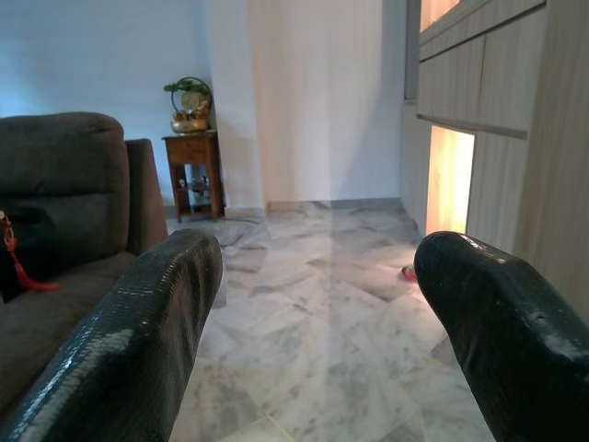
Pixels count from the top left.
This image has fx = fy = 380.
distance from the surface at x=571, y=24 to the surface at x=518, y=289 - 110.8 centimetres
the surface at x=571, y=24 depth estimate - 87.5 centimetres
more remote of the surface at x=98, y=210 and the surface at x=518, y=289 - the surface at x=98, y=210
depth reading for the surface at x=75, y=228 - 89.4 centimetres
distance camera to the surface at x=19, y=317 - 79.7 centimetres
